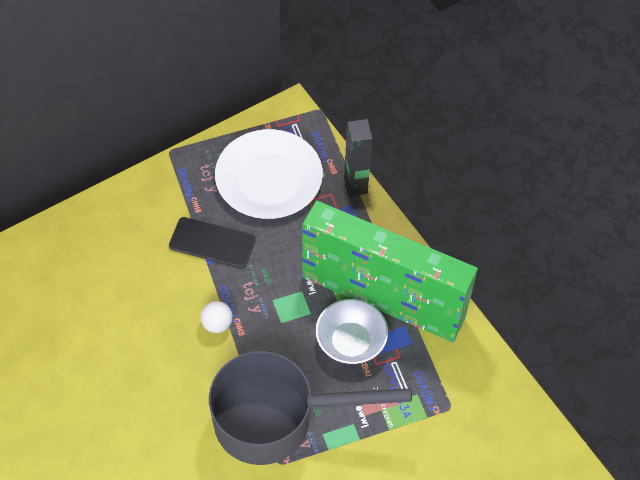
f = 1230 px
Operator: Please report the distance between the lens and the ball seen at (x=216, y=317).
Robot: 2.17 m
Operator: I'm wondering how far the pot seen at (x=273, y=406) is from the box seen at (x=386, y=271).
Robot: 0.31 m
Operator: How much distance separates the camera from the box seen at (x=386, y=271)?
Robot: 2.11 m
